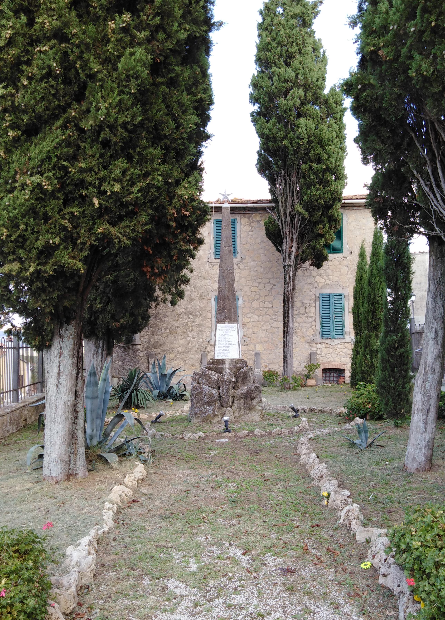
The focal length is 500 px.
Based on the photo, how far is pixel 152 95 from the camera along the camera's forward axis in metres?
5.18

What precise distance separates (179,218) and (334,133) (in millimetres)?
10672

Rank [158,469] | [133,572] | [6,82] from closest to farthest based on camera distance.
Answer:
[133,572] → [6,82] → [158,469]

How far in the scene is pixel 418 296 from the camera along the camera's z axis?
33.2 meters

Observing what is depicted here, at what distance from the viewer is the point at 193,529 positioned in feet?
14.2

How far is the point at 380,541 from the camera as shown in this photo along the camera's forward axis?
3.60 meters

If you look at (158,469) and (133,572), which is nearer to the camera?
(133,572)

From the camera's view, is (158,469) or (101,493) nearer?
(101,493)

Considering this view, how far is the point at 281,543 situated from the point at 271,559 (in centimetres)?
28

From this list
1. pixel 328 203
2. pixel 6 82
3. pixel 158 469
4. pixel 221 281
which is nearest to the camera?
pixel 6 82

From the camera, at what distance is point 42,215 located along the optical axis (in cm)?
472

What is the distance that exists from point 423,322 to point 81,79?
99.6 feet

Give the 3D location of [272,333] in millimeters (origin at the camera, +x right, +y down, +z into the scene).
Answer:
(1649, 783, 16609)

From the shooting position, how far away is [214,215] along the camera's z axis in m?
16.7

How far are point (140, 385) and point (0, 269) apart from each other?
32.1 feet

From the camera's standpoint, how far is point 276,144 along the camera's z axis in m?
14.5

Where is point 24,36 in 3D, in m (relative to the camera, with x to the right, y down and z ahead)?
(-1.87, -2.58, 4.73)

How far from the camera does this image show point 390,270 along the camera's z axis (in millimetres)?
9000

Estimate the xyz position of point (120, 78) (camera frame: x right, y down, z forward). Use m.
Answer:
(-0.96, -2.20, 4.76)

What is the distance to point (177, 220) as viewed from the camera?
220 inches

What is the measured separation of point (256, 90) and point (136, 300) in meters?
9.13

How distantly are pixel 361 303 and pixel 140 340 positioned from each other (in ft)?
23.8

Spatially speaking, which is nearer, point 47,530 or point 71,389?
point 47,530
